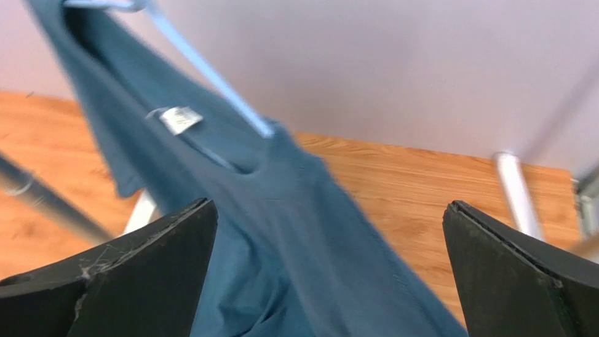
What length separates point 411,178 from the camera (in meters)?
0.622

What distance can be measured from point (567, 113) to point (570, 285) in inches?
21.40

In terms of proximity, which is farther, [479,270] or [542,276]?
[479,270]

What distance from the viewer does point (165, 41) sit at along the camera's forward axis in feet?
1.819

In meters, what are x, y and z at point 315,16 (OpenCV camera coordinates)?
(0.019, -0.179, 0.461)

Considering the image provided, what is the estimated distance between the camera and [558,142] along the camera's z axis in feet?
1.829

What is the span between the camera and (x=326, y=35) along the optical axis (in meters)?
0.481

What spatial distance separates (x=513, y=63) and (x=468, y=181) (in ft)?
0.714

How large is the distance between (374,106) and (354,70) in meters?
0.077

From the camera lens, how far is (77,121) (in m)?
0.722

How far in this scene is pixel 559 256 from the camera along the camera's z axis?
0.086 meters

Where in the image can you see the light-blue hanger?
[218, 76]

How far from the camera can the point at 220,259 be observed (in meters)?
0.524

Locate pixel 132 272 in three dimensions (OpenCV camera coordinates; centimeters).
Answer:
(-3.7, 2.3, 9.3)

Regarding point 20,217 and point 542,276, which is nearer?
point 542,276

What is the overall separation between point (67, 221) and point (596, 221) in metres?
0.708

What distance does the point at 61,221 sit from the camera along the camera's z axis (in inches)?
16.79

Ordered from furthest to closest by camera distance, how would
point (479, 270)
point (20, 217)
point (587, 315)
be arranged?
point (20, 217)
point (479, 270)
point (587, 315)
